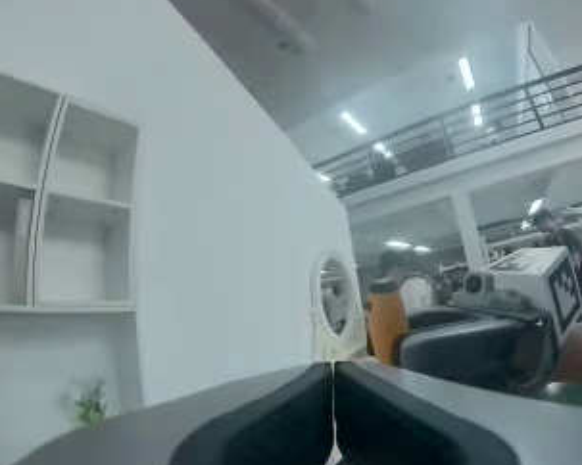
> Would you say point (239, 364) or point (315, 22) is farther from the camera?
Point (315, 22)
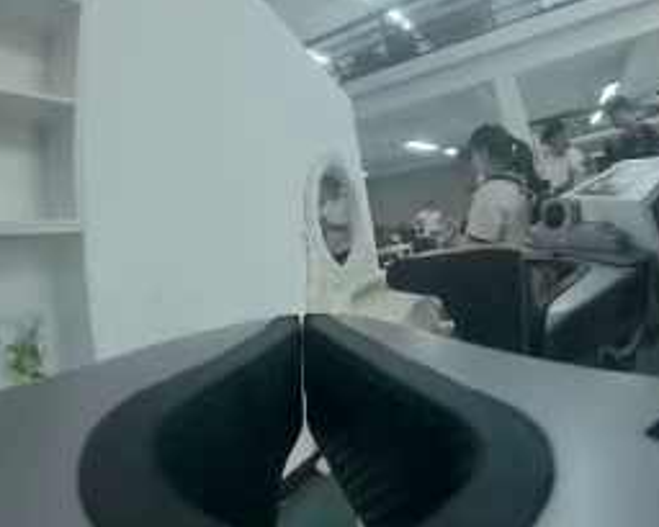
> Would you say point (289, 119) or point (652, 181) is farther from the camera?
Point (289, 119)
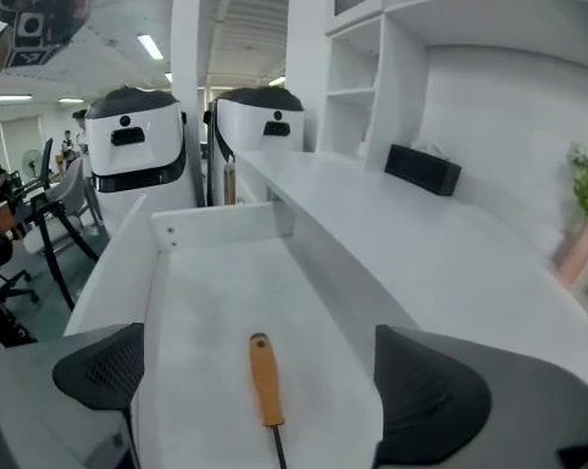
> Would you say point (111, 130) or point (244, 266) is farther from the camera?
Point (111, 130)
